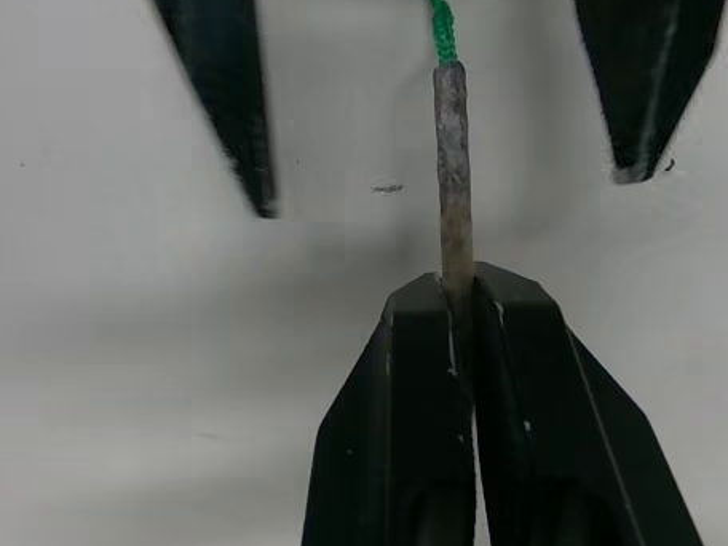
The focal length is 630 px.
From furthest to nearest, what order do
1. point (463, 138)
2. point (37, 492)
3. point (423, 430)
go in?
point (37, 492), point (463, 138), point (423, 430)

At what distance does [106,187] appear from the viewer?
12.4cm

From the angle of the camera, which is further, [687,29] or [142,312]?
[142,312]

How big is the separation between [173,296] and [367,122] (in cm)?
5.1

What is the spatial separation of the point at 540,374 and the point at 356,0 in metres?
0.083

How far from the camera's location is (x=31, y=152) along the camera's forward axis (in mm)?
123

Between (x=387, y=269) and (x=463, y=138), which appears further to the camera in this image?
(x=387, y=269)

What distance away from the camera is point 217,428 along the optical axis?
120mm

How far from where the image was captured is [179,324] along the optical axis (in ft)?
0.400

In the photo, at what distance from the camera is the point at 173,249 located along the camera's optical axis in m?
0.123

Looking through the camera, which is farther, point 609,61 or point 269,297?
point 269,297

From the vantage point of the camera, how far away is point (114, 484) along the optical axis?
119 millimetres

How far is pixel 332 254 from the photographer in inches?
4.92

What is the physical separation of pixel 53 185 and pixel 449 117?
7.9 cm

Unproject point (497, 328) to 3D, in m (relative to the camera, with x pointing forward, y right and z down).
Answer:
(0.075, 0.016, 0.007)

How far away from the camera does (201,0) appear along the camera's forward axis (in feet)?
0.214

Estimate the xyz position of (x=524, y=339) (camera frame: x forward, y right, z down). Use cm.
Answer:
(7.1, 1.8, 0.8)

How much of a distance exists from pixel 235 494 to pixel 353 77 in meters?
0.083

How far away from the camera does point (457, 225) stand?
0.297ft

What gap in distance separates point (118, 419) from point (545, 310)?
0.084 metres

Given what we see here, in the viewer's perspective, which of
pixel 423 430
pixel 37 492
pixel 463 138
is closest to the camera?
pixel 423 430

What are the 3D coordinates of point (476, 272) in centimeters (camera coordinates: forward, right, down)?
(9.0, 1.6, 0.0)
